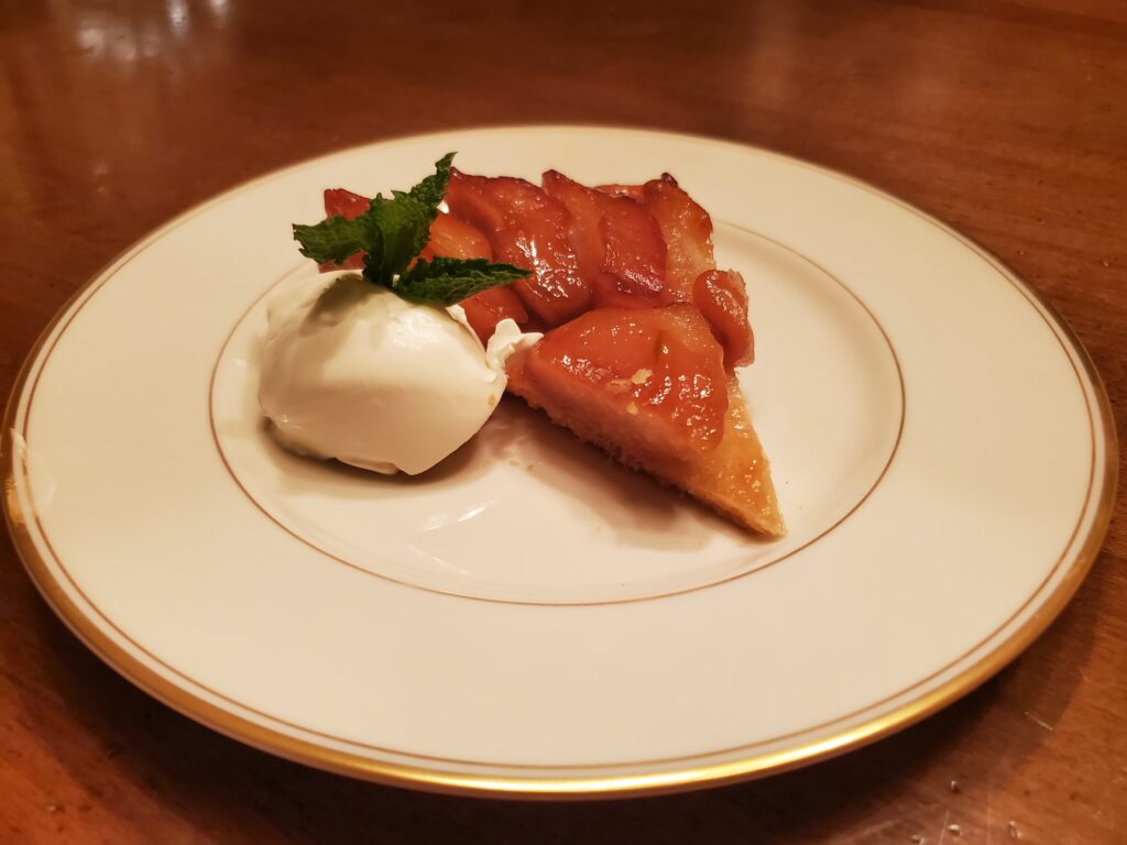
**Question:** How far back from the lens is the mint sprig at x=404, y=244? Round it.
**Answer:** Close to 11 in.

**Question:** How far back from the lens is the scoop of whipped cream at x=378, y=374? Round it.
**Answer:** Close to 11 in.

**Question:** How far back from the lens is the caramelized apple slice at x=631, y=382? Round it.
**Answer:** Close to 11 in.

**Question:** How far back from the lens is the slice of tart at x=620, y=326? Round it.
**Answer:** Close to 11 in.

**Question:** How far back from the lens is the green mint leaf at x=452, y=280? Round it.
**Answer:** Close to 11 in.

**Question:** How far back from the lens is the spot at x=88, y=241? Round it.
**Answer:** Close to 14 in.

